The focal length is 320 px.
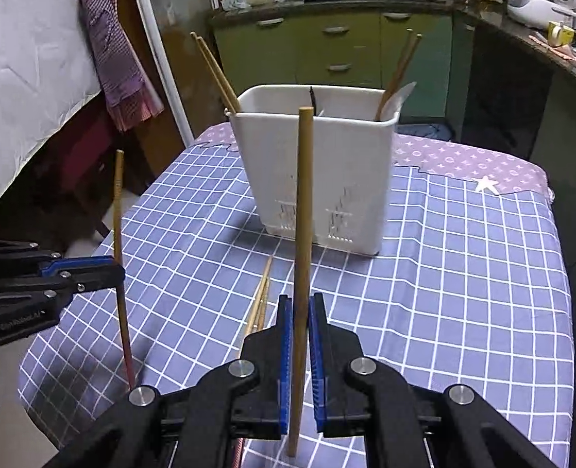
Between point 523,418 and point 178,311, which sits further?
point 178,311

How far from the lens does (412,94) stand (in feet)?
5.269

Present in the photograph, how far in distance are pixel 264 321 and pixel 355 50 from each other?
5.282 ft

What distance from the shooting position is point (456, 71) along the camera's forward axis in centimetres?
133.8

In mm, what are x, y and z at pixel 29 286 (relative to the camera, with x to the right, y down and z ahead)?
(-146, 30, 133)

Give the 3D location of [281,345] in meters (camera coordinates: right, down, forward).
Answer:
(-0.002, 0.035, 0.097)

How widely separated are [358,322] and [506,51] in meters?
1.174

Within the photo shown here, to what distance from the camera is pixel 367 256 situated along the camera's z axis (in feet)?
1.073

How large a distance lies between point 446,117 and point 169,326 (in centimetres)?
190.5

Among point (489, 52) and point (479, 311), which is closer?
point (479, 311)

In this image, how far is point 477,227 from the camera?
0.327 meters

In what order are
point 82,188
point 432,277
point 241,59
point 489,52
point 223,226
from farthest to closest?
point 241,59
point 82,188
point 489,52
point 223,226
point 432,277

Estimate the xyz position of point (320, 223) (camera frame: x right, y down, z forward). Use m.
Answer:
(0.033, -0.010, 0.316)

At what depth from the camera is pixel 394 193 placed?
1.257 feet

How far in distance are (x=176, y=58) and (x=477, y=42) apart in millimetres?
1323

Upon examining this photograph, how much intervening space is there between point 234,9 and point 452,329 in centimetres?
186.6

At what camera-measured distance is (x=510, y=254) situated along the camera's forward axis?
0.962 feet

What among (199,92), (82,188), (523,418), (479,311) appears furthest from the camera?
(199,92)

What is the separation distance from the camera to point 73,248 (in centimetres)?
149.2

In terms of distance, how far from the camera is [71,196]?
1.160 meters

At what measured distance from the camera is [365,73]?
155.2 centimetres

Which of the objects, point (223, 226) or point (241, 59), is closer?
point (223, 226)

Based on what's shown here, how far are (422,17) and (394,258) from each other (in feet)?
5.139
